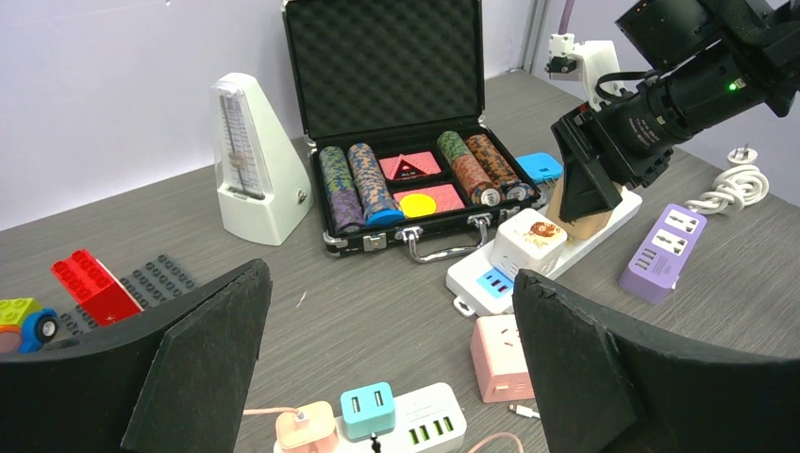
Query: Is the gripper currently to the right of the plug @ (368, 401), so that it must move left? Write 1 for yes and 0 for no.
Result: 1
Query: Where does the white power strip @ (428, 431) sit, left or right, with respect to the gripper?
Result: right
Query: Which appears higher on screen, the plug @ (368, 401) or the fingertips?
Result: the fingertips
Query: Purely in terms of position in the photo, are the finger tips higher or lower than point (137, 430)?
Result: higher
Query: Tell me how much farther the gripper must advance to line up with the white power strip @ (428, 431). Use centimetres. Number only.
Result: 0.6
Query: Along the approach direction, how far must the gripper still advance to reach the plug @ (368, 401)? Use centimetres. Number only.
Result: 1.7
